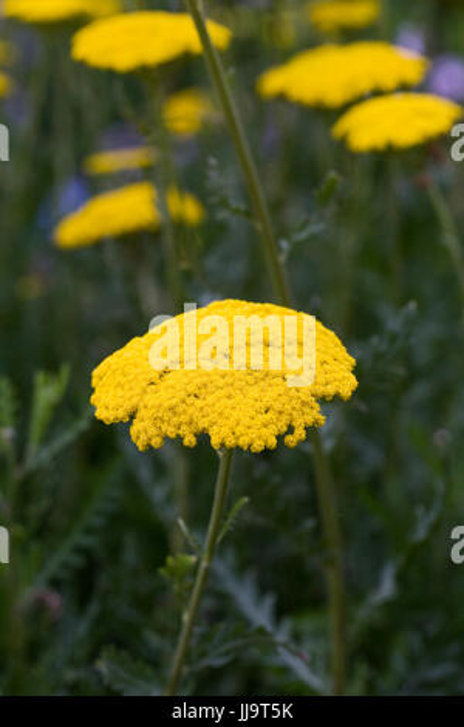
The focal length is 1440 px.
[request] Give me the depth of the plant stem with leaves at <203, 571>. Use cm.
[reply] 56.3 centimeters
[request] How far away from the viewer does the spot at pixel <249, 350> sit? Use cm.
[reply] 52.4 centimeters
[request] Which is closest to the camera between the yellow floret at <218, 381> and the green leaf at <45, 406>?
[reply] the yellow floret
[request] Between the green stem at <333, 563> and the spot at pixel <149, 220>, what's closest to the camera?
[reply] the green stem at <333, 563>
[request] Depth reading at the spot at pixel <153, 382>? Use cm.
[reply] 52.6 centimeters
[request] So how far away from us is the spot at pixel <269, 328> in this picture? Use cm.
[reply] 53.4 centimeters
[request] The plant stem with leaves at <203, 571> and the green leaf at <45, 406>: distance? Use cm.
[reply] 13.4 centimeters
